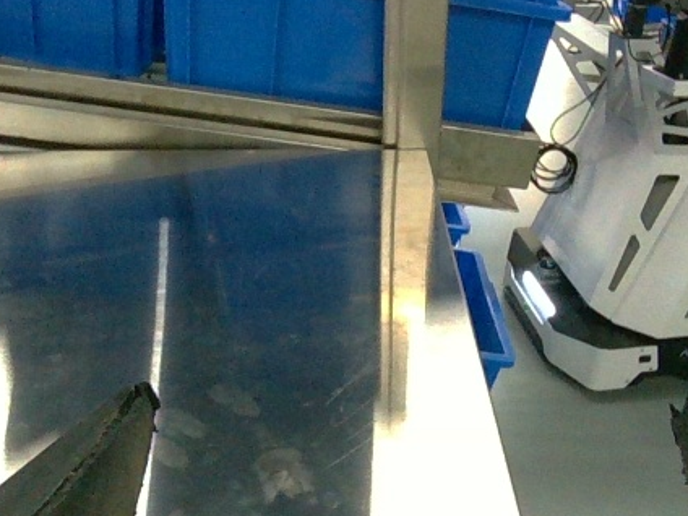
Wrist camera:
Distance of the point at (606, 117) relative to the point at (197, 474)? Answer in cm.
142.3
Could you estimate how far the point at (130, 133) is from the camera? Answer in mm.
756
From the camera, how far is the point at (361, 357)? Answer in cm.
43.4
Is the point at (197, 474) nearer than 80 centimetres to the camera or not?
yes
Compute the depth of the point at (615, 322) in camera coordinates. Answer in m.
1.484
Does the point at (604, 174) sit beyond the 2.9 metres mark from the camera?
no
